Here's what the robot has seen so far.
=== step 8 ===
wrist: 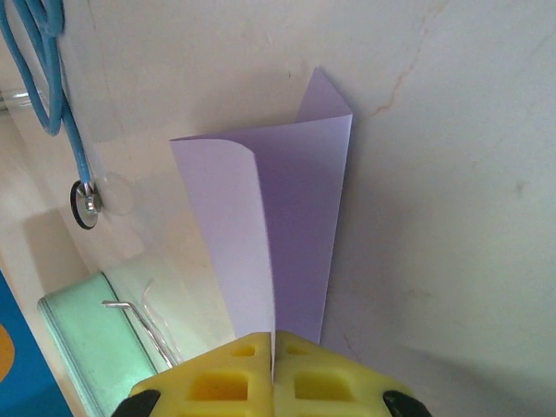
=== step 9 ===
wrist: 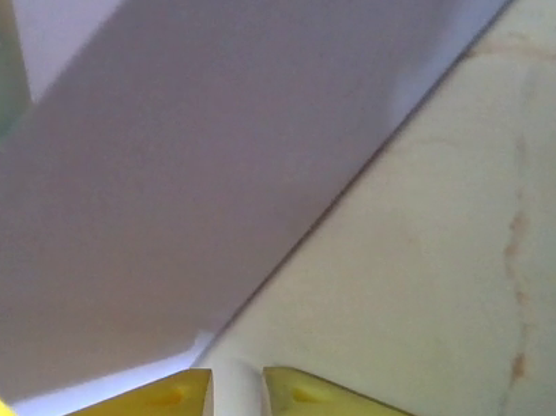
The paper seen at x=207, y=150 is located 0.05 m from the end effector's fingertips.
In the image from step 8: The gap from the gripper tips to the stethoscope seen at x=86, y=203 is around 0.29 m.
